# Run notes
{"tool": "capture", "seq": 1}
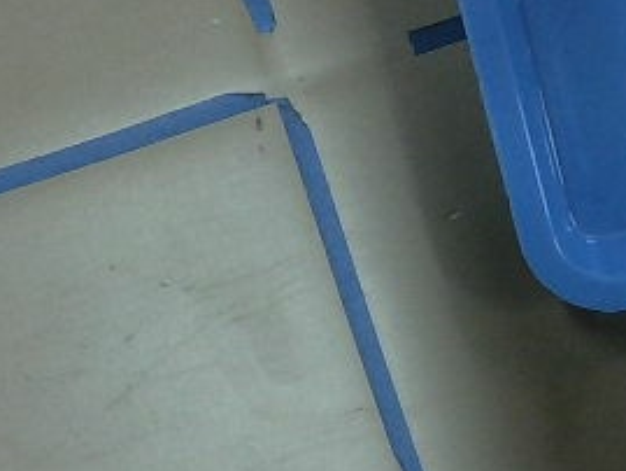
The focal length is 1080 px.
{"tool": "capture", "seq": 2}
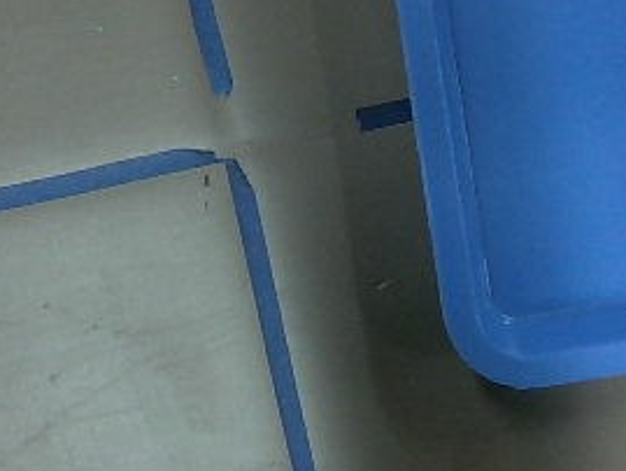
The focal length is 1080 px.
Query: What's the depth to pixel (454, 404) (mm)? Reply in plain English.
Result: Pixel (454, 404) has a depth from the camera of 494 millimetres.
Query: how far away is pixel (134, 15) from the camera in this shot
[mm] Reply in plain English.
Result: The depth at pixel (134, 15) is 466 millimetres.
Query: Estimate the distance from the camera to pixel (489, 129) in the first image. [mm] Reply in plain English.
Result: In camera coordinates, pixel (489, 129) in the first image has a depth of 450 millimetres.
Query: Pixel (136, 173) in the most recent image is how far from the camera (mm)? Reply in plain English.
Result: The estimated depth of pixel (136, 173) in the most recent image from the camera is 476 millimetres.
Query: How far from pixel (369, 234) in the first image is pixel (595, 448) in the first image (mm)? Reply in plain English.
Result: Straight-line distance, pixel (595, 448) in the first image to pixel (369, 234) in the first image: 138 millimetres.
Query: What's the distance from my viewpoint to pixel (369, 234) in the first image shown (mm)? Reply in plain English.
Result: Along the camera's viewing axis, pixel (369, 234) in the first image shown is 463 millimetres out.
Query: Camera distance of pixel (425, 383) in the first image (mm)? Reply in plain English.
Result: The z-distance from the camera to pixel (425, 383) in the first image is 475 millimetres.
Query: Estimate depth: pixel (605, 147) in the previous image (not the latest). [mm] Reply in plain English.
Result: The camera sees pixel (605, 147) in the previous image (not the latest) at a depth of 448 millimetres.
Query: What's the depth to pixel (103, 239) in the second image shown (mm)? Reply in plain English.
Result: Pixel (103, 239) in the second image shown is at a depth of 480 millimetres.
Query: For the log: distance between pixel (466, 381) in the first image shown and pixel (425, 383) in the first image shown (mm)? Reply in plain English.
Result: The actual distance between pixel (466, 381) in the first image shown and pixel (425, 383) in the first image shown is close to 18 millimetres.
